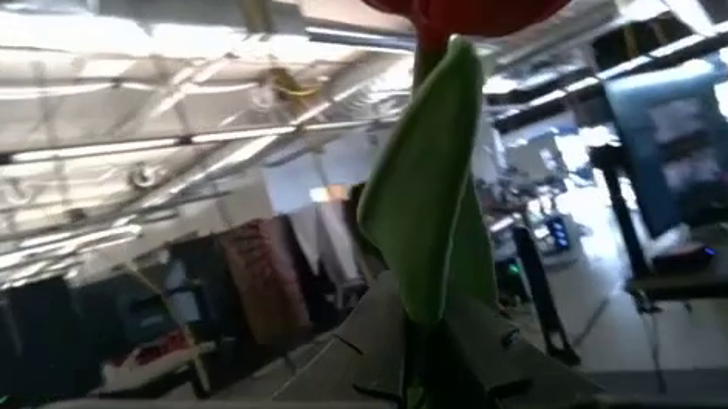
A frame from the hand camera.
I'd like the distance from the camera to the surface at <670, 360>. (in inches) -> Approximately 105.8in.
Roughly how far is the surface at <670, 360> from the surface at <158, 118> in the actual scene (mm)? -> Around 3705mm, point to point.
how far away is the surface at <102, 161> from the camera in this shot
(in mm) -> Looks like 3584mm.
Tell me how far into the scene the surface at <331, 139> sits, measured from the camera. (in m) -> Looks like 4.542m.
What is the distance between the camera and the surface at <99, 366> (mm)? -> That's 2705mm.
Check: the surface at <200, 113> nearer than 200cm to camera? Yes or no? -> No
